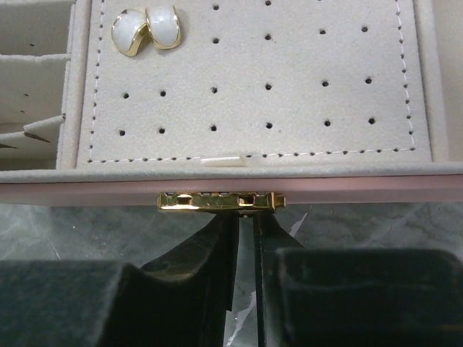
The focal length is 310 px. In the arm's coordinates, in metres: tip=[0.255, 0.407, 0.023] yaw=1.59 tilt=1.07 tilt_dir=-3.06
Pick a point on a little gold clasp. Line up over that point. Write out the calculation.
Little gold clasp: at (221, 201)
Going straight down, the gripper lands at: (246, 211)
Offset right in the picture ≈ 0.001 m
Offset up in the picture ≈ -0.001 m
Picture right, in the arm's axes = (cos(yaw), sin(yaw)) = (cos(1.59), sin(1.59)) = (-0.019, 1.000)
Picture up, in the arm's axes = (-sin(yaw), cos(yaw)) = (-1.000, -0.019)
Move = offset right × picture right + offset up × picture up = 0.001 × (-0.019, 1.000) + (-0.001) × (-1.000, -0.019) = (0.001, 0.001) m
New position = tip + move = (0.255, 0.407) + (0.001, 0.001) = (0.256, 0.408) m
Distance to move = √(0.001² + 0.001²) = 0.001 m
Lined up already (within 0.02 m)? 0.001 < 0.02, so yes
